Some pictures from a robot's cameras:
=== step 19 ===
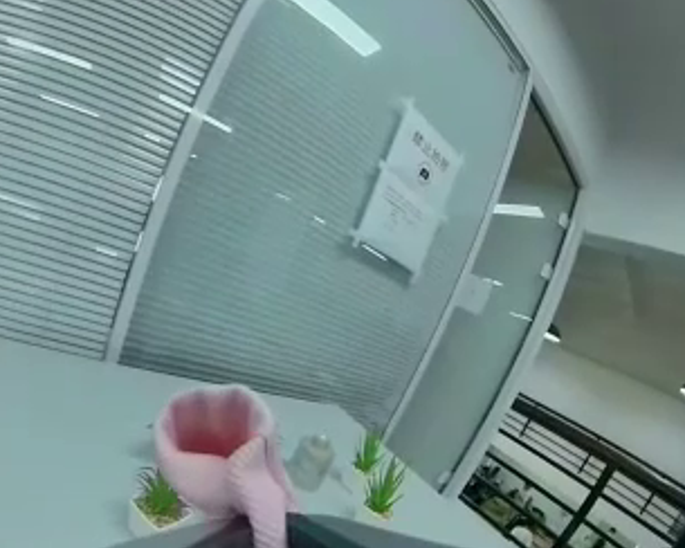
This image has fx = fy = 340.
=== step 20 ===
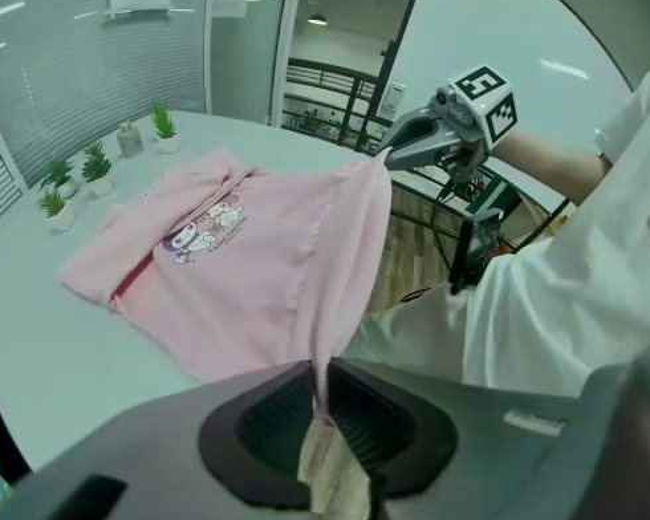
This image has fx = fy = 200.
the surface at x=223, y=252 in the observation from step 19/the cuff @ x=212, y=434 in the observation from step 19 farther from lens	The surface at x=223, y=252 in the observation from step 19
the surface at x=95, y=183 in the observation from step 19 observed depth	61 cm
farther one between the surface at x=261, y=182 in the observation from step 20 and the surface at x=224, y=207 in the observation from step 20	The surface at x=261, y=182 in the observation from step 20
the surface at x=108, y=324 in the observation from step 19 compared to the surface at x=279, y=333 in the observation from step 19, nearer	The surface at x=108, y=324 in the observation from step 19
